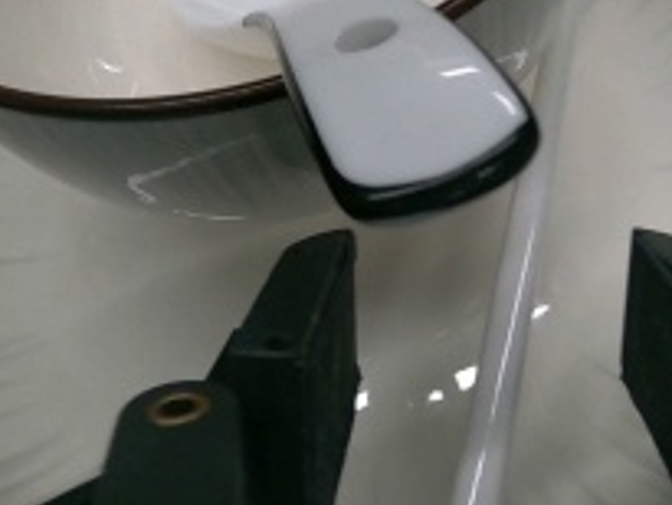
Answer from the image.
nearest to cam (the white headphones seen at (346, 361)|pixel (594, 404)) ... not in view
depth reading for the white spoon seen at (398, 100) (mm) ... 59
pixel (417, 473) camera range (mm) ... 122
